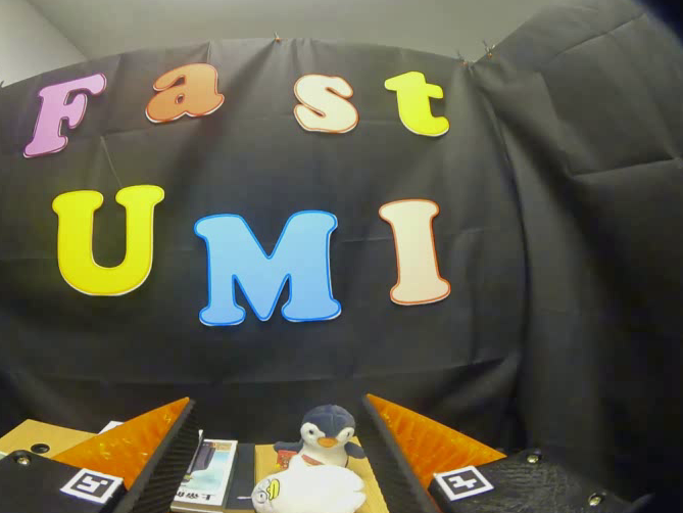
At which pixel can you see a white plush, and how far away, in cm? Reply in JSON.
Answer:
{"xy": [310, 497], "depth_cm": 38.2}

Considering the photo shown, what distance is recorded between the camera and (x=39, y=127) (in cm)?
67.9

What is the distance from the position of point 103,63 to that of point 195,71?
0.379 metres

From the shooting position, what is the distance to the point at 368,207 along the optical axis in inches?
34.60

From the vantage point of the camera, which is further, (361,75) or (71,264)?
(361,75)

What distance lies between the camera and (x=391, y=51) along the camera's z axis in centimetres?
96.5

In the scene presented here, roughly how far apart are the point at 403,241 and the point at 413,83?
24.35 inches

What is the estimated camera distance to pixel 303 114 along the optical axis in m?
0.873

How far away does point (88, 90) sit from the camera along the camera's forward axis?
0.733 meters

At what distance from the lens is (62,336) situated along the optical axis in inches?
25.32

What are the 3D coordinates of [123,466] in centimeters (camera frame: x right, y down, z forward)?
(-6.3, 7.4, 6.6)

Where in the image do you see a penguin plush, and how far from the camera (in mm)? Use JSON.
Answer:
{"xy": [328, 435], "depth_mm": 477}

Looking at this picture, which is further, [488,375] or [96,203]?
[488,375]

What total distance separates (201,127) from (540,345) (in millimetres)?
1171

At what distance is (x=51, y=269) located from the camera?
65.7 centimetres

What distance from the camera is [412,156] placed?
929 mm

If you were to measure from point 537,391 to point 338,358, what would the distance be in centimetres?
60.0

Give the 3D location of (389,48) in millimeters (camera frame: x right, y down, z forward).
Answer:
(210, -840, 966)

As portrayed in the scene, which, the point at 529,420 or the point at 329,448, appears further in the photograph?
the point at 529,420
